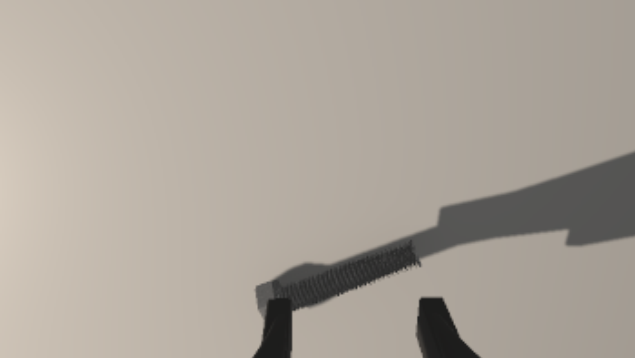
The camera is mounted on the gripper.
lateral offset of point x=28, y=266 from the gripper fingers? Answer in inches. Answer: 5.4 in to the left.
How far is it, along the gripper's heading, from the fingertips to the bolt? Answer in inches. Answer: 1.2 in.
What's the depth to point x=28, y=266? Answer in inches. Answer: 8.3 in.
